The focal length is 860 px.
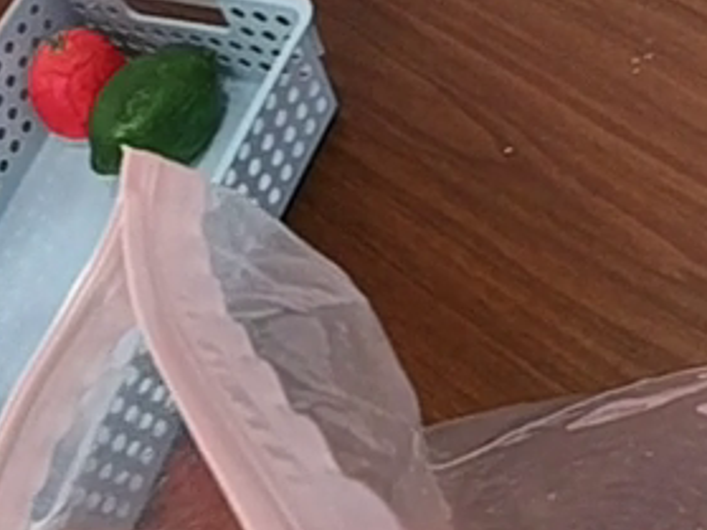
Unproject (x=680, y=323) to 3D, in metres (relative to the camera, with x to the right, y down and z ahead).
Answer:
(0.157, 0.026, 0.392)

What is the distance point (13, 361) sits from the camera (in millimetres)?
481

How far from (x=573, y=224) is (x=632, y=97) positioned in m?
0.085

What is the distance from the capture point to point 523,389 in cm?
39.8

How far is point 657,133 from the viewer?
436 millimetres

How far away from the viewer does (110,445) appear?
38.8 cm

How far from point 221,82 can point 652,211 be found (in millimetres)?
270

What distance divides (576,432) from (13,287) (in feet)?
1.123

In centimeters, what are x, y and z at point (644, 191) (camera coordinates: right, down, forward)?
(14.9, -3.9, 42.4)

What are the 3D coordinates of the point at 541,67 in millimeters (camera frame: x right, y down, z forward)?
(105, -113, 472)

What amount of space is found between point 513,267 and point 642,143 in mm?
99

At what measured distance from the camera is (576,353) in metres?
0.399

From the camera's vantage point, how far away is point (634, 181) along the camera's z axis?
428mm

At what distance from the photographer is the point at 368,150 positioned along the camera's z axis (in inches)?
18.76

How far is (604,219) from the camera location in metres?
0.424

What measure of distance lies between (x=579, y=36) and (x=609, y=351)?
191 millimetres

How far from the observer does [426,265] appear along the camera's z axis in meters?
0.438

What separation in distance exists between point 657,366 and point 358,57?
0.828 ft
